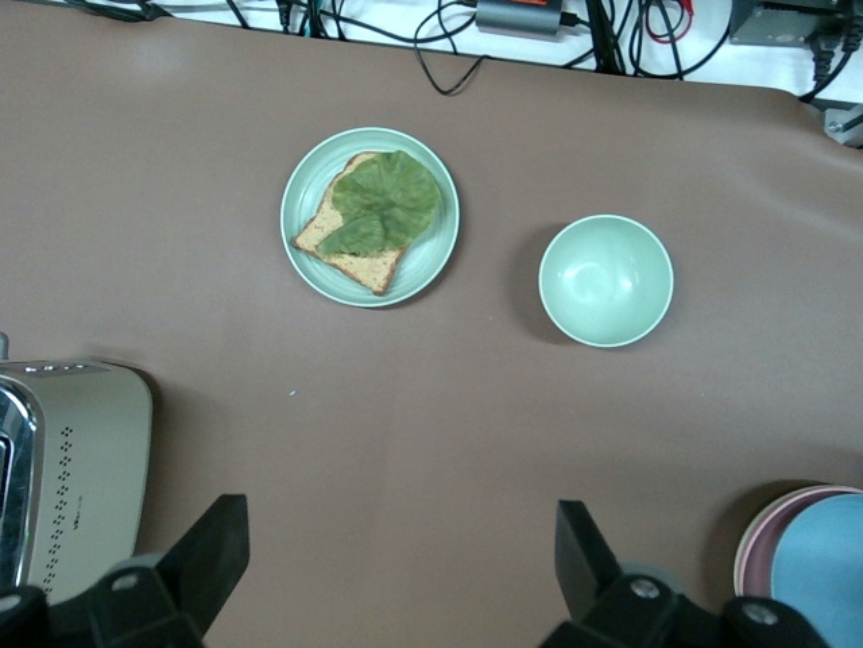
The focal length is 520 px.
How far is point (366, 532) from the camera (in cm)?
58.9
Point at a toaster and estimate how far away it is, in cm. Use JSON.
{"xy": [76, 419], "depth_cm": 47.9}
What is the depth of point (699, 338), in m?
0.571
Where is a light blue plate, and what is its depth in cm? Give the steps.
Location: (426, 257)
Endpoints: (306, 281), (433, 154)
Size in the image = √((433 − 306)² + (281 − 154)²) = 180 px
Actual size ≈ 20.0 cm
Distance from the camera = focal length × actual size ÷ size in the image = 520 × 20.0 ÷ 180 = 57.8 cm
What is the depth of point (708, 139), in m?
0.576
